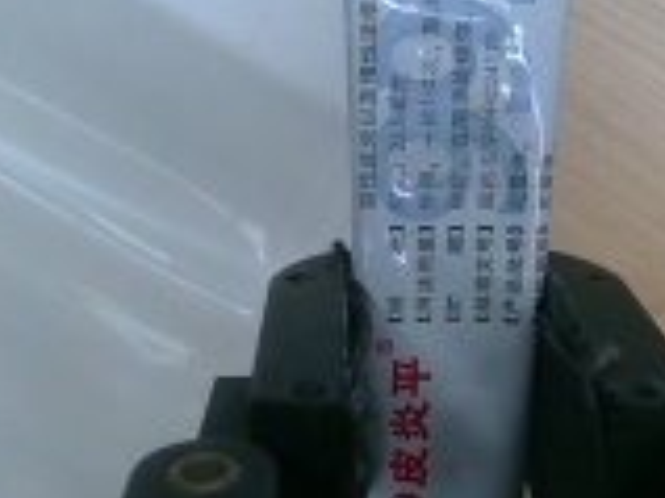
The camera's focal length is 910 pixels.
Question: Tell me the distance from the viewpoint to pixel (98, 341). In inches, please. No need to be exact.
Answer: 10 inches.

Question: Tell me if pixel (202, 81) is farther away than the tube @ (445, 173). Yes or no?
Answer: yes

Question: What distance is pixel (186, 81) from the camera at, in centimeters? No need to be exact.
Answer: About 26 centimeters.

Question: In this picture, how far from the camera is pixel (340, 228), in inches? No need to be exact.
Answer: 10 inches.

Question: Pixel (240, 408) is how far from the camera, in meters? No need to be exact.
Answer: I'd estimate 0.08 meters.

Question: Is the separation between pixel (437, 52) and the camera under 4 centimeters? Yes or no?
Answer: no

